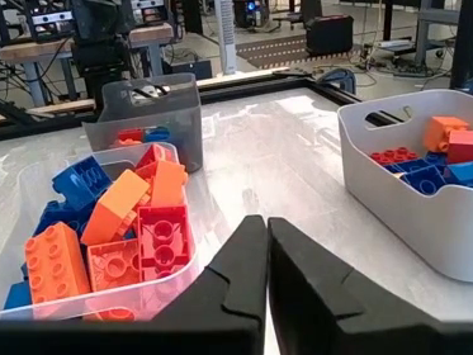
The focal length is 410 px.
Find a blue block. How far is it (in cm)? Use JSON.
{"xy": [471, 174], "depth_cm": 32.1}
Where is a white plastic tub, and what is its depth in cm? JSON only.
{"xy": [459, 225], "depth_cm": 27.9}
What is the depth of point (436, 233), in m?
0.299
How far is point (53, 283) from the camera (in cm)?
25.7
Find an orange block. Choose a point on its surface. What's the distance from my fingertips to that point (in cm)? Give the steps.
Where the fingertips would meet: pixel (263, 238), depth ≈ 10.9 cm
Orange block: pixel (57, 270), depth ≈ 26.3 cm
Forward = object depth − fingertip depth = 26.3 − 10.9 = 15.4 cm
Right of the fingertips ≈ -11.7 cm
Down from the fingertips ≈ 4.7 cm
Straight-line distance = √(forward² + right² + down²) = √(15.4² + (-11.7)² + 4.7²) = 19.9 cm
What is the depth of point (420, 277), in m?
0.299
